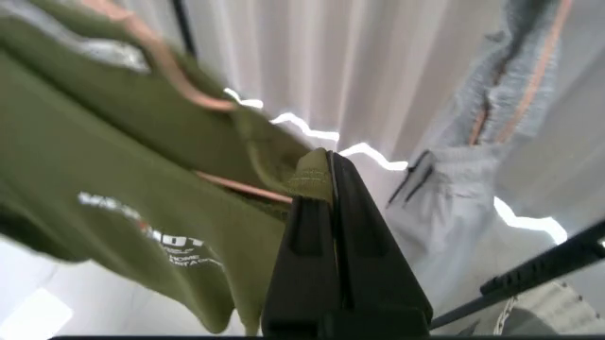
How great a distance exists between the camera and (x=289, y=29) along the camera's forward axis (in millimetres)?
1179

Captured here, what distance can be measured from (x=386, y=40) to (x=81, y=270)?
1.340m

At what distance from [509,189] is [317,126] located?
0.851 metres

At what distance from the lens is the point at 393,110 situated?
1.190 meters

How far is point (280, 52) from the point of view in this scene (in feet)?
4.207

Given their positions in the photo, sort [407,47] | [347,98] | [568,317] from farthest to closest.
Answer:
[347,98], [407,47], [568,317]

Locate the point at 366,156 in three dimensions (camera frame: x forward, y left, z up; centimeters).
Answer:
(145.7, -31.5, 5.3)

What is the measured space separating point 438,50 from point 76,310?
1.462 metres

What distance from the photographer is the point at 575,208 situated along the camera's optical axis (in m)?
1.117

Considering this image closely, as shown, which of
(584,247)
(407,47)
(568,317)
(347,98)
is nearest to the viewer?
(584,247)

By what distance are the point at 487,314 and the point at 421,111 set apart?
691 millimetres

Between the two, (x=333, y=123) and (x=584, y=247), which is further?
(x=333, y=123)

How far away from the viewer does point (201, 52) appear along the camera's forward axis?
1488 millimetres

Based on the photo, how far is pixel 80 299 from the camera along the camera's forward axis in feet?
3.433

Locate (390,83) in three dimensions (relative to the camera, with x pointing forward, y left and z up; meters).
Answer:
(1.112, -0.330, 0.305)

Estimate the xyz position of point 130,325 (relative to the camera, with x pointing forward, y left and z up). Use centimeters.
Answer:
(100.8, 56.3, -52.9)

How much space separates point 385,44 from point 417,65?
0.416ft

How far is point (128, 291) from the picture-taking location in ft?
3.516

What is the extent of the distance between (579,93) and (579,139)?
0.564 feet

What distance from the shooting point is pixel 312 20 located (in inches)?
42.96

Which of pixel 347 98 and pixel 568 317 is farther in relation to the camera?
pixel 347 98

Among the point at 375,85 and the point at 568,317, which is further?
the point at 375,85

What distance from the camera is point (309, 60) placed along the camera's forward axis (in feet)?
4.033
